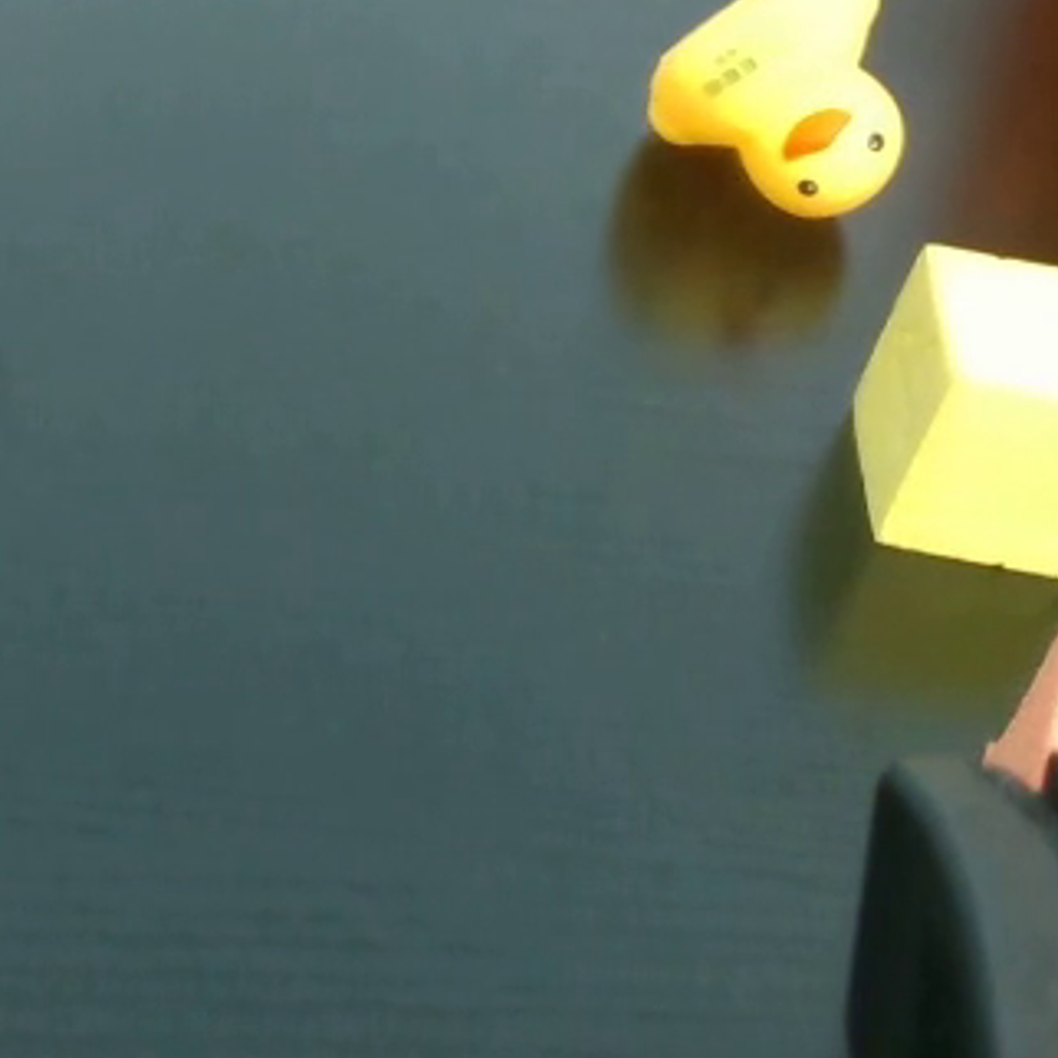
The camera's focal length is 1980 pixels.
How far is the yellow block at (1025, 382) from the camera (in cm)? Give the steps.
True size ≈ 4.9 cm
Opposite edges: (992, 562), (1047, 268)
Size in the image = √((1047 - 992)² + (562 - 268)²) = 299 px
Depth = focal length × true size / size in the image = 1980 × 4.9 / 299 = 32.4 cm
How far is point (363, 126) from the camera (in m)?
0.405
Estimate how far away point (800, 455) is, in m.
0.347
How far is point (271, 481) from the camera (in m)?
0.322
